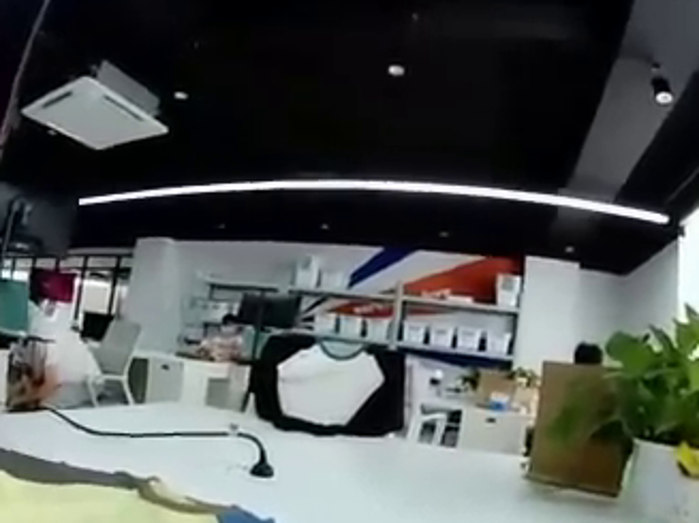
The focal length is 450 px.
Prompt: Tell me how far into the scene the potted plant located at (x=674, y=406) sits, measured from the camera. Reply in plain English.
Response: It's 1.7 ft away.

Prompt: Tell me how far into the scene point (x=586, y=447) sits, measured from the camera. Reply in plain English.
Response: It's 2.4 ft away.

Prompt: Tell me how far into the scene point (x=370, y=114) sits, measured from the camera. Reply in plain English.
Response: It's 11.5 ft away.

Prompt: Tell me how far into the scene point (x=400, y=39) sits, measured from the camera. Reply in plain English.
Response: It's 8.5 ft away.

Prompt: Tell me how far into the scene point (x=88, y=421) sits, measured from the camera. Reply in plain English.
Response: It's 2.5 ft away.

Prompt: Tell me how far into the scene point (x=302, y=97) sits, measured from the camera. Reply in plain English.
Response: It's 11.1 ft away.

